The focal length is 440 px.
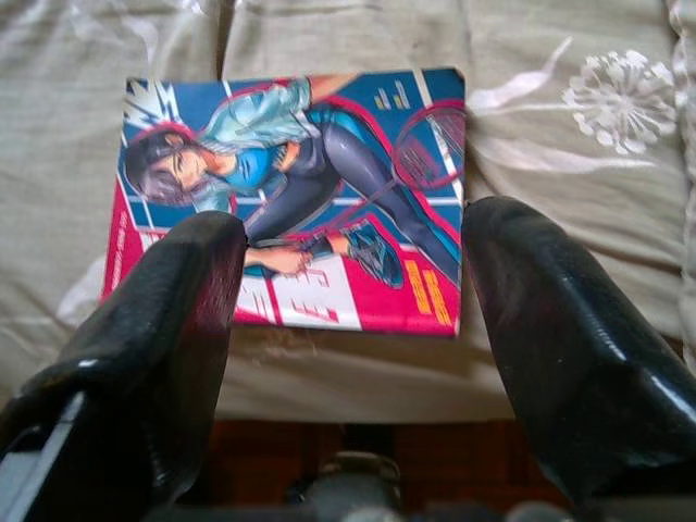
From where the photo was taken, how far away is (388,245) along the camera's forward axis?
239 mm

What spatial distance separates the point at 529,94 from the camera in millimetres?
249

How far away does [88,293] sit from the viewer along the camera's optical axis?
27.2cm

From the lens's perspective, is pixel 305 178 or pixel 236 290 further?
pixel 305 178

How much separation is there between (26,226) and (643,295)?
0.371 m

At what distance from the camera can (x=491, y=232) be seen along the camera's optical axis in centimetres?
8.4

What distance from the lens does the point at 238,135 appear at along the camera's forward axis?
0.262m

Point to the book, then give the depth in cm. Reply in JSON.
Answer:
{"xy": [294, 163], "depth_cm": 25.4}

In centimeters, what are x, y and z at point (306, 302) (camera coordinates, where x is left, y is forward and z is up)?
(2.1, 24.2, -2.5)

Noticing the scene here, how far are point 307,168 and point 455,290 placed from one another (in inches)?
4.28

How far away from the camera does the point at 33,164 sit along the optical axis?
0.287 metres

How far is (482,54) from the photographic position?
257 mm

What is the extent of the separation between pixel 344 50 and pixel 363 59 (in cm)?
1.4

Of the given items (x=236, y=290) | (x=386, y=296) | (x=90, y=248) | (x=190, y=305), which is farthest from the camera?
(x=90, y=248)

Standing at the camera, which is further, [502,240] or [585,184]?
[585,184]

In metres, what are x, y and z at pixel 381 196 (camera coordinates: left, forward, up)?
(-0.021, 0.243, 0.035)

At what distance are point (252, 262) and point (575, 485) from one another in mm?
206

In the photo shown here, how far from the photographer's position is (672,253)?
219mm
